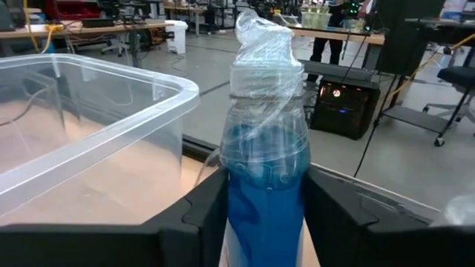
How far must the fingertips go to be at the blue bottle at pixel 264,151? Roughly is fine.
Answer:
The blue bottle at pixel 264,151 is 1in away.
